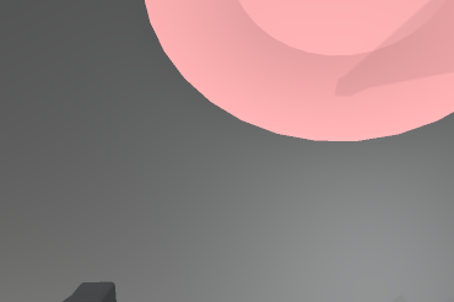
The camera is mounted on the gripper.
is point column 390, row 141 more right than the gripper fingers Yes.
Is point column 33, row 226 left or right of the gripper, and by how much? 0.148 m to the left.
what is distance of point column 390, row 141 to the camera 0.289 m.
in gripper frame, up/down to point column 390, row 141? 0.006 m up.
